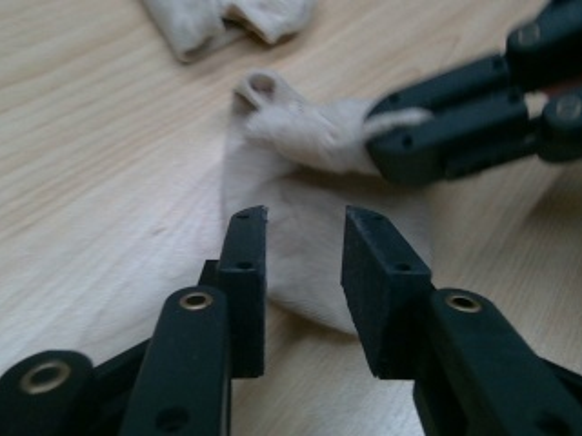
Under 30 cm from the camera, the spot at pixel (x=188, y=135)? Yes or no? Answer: yes
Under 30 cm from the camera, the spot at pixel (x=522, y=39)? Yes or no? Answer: yes
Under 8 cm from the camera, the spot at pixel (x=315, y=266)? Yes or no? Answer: no
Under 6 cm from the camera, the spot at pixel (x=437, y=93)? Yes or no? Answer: no
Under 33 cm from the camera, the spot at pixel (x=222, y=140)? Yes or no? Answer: yes
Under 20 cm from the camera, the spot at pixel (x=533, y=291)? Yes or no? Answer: yes
